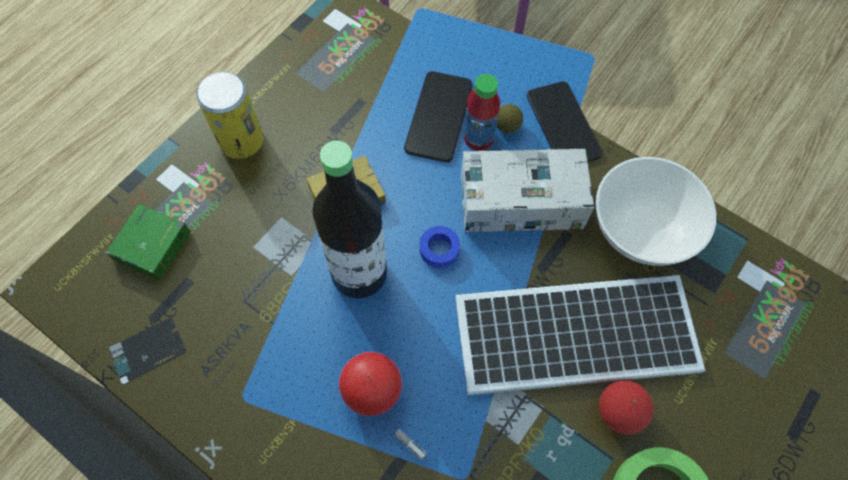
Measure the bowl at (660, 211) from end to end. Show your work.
Actual size ≈ 15.4 cm
Opposite edges: (596, 211), (715, 211)
Size in pixels = 715 - 596 = 119 px
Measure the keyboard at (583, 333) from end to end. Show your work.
Actual size ≈ 29.8 cm
Opposite edges: (461, 345), (691, 323)
Size in pixels = √((691 - 461)² + (345 - 323)²) = 231 px
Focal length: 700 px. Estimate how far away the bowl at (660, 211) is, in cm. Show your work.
Distance = focal length · actual size / size in pixels = 700 · 15.4 / 119 = 90.6 cm
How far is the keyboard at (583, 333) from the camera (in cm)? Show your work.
Distance = focal length · actual size / size in pixels = 700 · 29.8 / 231 = 90.3 cm
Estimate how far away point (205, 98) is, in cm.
91.7
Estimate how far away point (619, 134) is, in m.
1.950
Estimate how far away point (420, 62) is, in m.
1.097
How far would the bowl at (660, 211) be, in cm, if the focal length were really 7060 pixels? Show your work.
Distance = focal length · actual size / size in pixels = 7060 · 15.4 / 119 = 913.6 cm
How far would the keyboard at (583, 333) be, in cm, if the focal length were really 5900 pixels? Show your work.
Distance = focal length · actual size / size in pixels = 5900 · 29.8 / 231 = 761.1 cm
